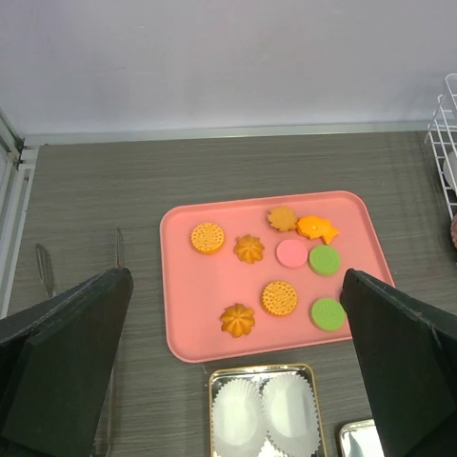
- camera range to the tray seen at (x=201, y=285): 49.7 cm.
- the round orange cookie seen at (x=279, y=295) along-axis offset from the fingertips: 16.4 cm.
- tool tip to the orange flower cookie seen at (x=237, y=319): 32.9 cm.
- the tray seen at (x=201, y=285) side-to-side offset relative to the gripper: Left 5.1 cm.
